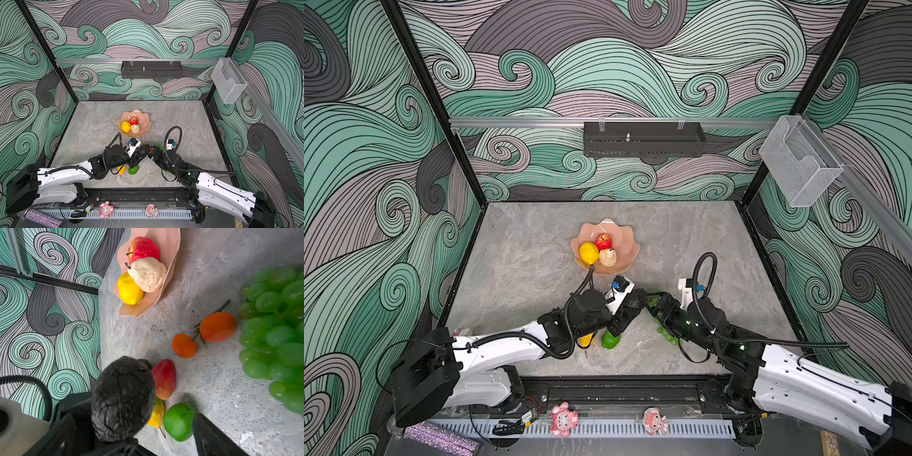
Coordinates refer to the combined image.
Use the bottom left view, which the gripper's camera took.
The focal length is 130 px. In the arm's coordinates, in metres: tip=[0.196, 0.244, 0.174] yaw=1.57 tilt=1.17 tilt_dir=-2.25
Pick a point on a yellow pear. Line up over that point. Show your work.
Yellow pear: at (156, 415)
Where the gripper would land: (136, 420)
Offset right in the image ≈ -0.138 m (measured parallel to the ground, though from here the point appears right of the landing spot)
Offset up in the image ≈ -0.058 m (measured parallel to the ground, though from here the point appears above the landing spot)
Image right, in the arm's axes = (cos(yaw), sin(yaw)) = (cos(1.57), sin(1.57)) = (0.001, 1.000)
Image up, in the arm's axes = (-sin(yaw), cos(yaw)) = (-1.000, 0.001)
Move = offset right * image right + offset up * image up = -0.138 * (0.001, 1.000) + (-0.058) * (-1.000, 0.001) = (0.058, -0.138) m
Goal = tip + move = (0.196, 0.244) + (0.058, -0.138) = (0.254, 0.106) m
Distance to move = sqrt(0.058^2 + (-0.138)^2) = 0.150 m
Lined up before moving (within 0.02 m)? 0.150 >= 0.02, so no
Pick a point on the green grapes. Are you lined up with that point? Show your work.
Green grapes: at (282, 340)
Where the gripper would land: (136, 420)
Offset right in the image ≈ 0.054 m
Offset up in the image ≈ 0.055 m
Image right, in the arm's axes = (cos(yaw), sin(yaw)) = (cos(1.57), sin(1.57)) = (0.001, 1.000)
Image up, in the arm's axes = (-sin(yaw), cos(yaw)) = (-1.000, 0.001)
Move = offset right * image right + offset up * image up = 0.054 * (0.001, 1.000) + 0.055 * (-1.000, 0.001) = (-0.055, 0.054) m
Goal = tip + move = (0.196, 0.244) + (-0.055, 0.054) = (0.141, 0.298) m
Distance to move = sqrt((-0.055)^2 + 0.054^2) = 0.077 m
Lined up (within 0.02 m)? 0.077 >= 0.02, so no
